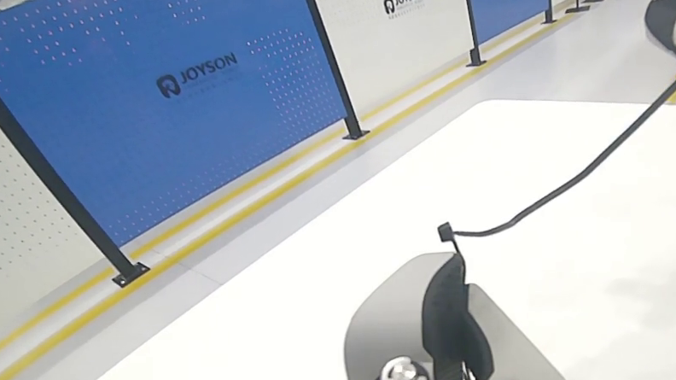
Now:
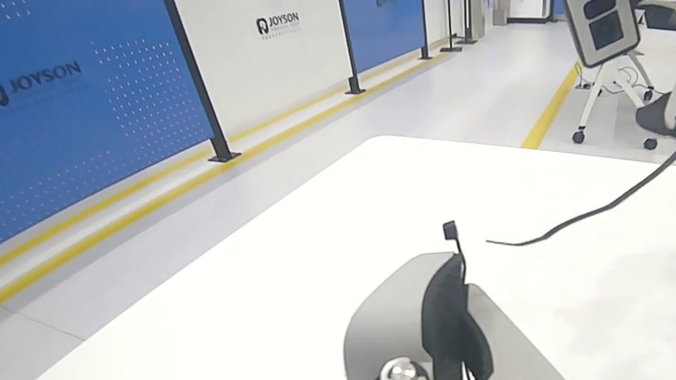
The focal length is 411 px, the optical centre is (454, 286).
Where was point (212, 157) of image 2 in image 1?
[346, 135]
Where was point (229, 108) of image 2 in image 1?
[360, 87]
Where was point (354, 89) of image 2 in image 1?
[475, 61]
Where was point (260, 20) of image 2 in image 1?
[387, 0]
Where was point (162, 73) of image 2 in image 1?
[302, 59]
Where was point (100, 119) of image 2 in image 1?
[253, 105]
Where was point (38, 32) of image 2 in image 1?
[202, 29]
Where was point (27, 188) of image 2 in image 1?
[198, 166]
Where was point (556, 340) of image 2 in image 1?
[655, 310]
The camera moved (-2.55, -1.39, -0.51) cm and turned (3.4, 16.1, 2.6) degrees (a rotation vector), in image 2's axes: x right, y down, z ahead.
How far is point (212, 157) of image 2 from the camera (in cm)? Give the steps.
Same point in image 1: (346, 135)
Lens distortion: small
Without the rotation = (346, 135) rotated by (-3.4, -16.1, -2.6) degrees = (205, 153)
Parallax in x = 205 − 212 = -7 px, too small to triangulate
Depth by eye ≈ 225.8 cm
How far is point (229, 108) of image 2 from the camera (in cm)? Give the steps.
Same point in image 1: (360, 87)
Lens distortion: too large to triangulate
Depth by eye ≈ 227.4 cm
